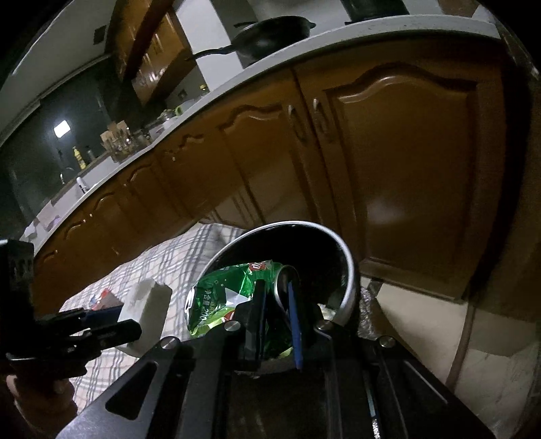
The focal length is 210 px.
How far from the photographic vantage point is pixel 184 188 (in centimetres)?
134.2

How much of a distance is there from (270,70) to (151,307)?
1.744 feet

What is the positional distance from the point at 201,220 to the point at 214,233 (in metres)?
1.196

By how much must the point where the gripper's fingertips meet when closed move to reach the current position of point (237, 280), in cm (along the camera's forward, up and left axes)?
(1.1, 0.4, 2.7)

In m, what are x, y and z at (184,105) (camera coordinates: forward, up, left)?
(1.182, 0.911, 0.644)

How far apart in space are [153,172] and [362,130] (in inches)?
58.40

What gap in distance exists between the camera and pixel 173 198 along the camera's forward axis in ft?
4.925

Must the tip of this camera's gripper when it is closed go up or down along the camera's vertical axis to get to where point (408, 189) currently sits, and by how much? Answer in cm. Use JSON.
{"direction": "up", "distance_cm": 13.4}

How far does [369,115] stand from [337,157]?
0.470ft

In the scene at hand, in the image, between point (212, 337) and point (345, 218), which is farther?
point (345, 218)

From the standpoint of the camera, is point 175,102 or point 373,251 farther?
point 175,102

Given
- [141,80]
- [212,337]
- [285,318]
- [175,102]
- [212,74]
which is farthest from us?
[175,102]

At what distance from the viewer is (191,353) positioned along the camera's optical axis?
0.067 m

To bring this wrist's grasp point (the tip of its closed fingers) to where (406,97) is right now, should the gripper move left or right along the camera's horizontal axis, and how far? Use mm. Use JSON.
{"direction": "right", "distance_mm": 244}

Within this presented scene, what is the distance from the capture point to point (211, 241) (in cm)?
41.2

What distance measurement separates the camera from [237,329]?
7.6 centimetres

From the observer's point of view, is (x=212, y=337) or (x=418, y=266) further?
(x=418, y=266)

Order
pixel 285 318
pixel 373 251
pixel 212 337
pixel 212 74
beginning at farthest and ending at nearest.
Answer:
pixel 212 74 > pixel 373 251 > pixel 285 318 > pixel 212 337

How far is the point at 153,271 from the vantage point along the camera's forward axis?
0.378 meters

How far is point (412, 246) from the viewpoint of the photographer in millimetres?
489

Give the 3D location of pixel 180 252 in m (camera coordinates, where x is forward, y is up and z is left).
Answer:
(0.387, -0.039, 0.190)

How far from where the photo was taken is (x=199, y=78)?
124.6cm

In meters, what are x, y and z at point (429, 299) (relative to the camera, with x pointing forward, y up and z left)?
(0.549, -0.234, -0.536)

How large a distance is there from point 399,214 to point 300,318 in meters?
0.491

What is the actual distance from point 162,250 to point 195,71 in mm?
1606

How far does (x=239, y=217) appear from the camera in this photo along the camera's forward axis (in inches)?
41.79

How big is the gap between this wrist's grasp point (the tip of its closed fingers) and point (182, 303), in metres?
0.195
